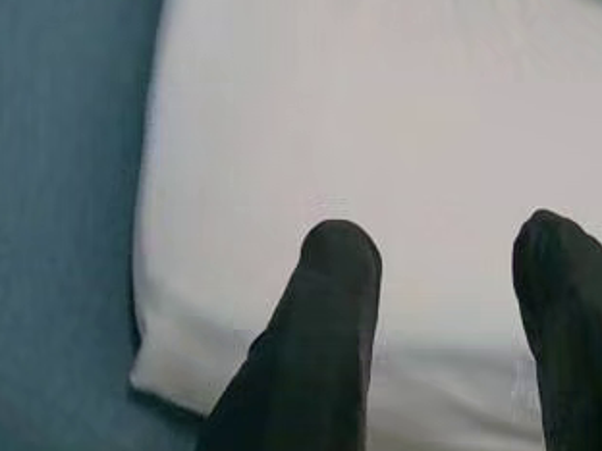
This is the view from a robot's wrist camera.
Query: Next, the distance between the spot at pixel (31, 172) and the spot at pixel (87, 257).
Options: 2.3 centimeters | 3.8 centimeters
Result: 3.8 centimeters
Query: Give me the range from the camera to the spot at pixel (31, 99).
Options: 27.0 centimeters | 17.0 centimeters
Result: 27.0 centimeters
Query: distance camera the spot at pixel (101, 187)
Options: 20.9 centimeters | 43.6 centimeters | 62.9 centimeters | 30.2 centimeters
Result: 30.2 centimeters
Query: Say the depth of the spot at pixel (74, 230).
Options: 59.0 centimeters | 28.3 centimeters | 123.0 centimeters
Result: 28.3 centimeters
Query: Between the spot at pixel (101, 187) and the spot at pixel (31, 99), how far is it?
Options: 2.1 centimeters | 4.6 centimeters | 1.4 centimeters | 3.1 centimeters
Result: 4.6 centimeters
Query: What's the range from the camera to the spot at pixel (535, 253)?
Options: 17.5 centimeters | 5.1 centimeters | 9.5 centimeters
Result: 9.5 centimeters
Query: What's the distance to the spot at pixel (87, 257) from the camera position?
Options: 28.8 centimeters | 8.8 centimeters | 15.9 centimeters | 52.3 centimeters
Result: 28.8 centimeters
